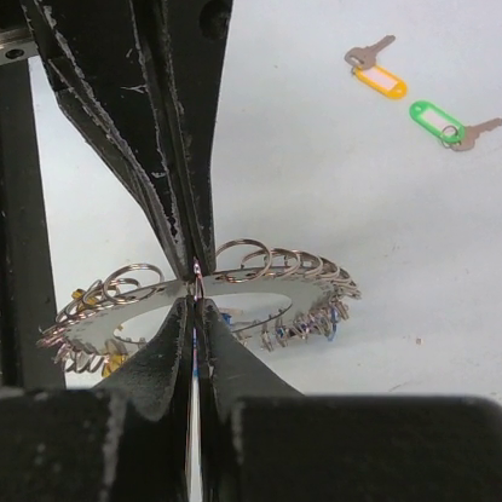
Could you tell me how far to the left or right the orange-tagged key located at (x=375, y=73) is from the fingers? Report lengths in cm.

15.6 centimetres to the right

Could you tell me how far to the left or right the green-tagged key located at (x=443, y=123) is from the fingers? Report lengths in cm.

20.5 centimetres to the right

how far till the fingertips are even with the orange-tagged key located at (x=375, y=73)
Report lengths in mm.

about 302 millimetres

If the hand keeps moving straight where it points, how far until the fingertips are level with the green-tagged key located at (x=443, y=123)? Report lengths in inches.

about 9.9 inches

